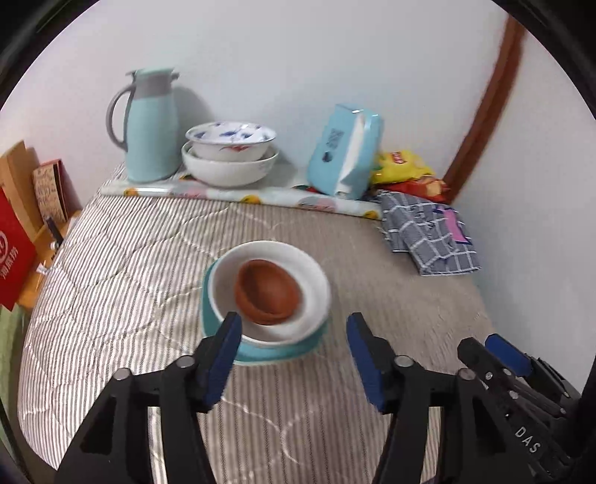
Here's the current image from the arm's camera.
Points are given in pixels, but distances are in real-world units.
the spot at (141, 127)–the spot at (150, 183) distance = 122 millimeters
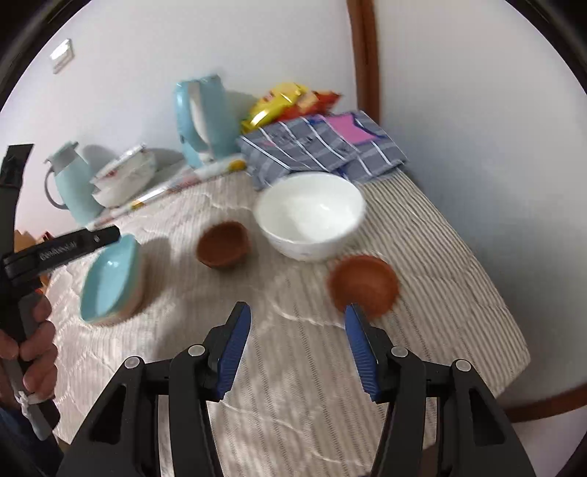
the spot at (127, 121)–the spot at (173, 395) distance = 681 millimeters
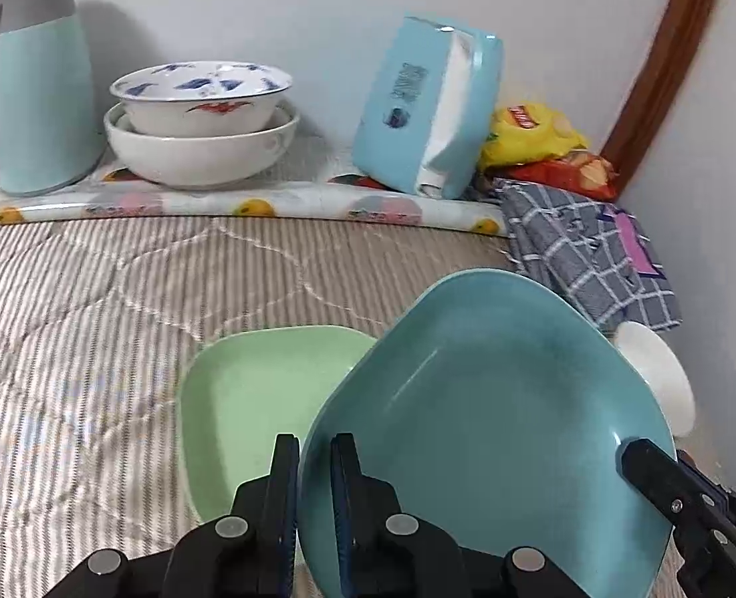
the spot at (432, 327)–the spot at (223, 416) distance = 148 millimeters
